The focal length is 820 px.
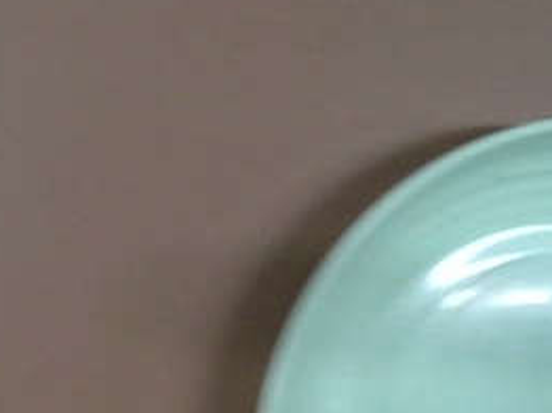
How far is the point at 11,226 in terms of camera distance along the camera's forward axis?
23.6 centimetres

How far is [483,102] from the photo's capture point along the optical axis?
264 millimetres

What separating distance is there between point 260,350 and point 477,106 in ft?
0.331

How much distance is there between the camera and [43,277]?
0.237 metres

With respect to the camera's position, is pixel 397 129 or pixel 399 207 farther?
pixel 397 129

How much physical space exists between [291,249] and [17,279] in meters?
0.083

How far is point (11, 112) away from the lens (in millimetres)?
237

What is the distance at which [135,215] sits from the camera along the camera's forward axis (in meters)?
0.243

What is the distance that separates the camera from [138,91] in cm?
24.4

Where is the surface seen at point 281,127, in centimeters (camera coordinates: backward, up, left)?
(-25.2, 2.3, -0.1)

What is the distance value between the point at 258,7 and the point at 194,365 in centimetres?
10.9

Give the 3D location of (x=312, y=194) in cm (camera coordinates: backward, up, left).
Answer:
(-25.3, 0.3, -1.1)

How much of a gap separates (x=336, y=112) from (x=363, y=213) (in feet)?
0.104

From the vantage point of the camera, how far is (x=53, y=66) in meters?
0.240

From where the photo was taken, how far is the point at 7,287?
0.235 metres

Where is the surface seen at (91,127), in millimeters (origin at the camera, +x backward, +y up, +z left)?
(-241, 23, 55)

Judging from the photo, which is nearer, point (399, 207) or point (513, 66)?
point (399, 207)

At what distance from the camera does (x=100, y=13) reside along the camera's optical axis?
24.3 centimetres

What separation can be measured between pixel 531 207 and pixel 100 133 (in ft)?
0.431

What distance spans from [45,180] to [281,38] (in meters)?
0.082
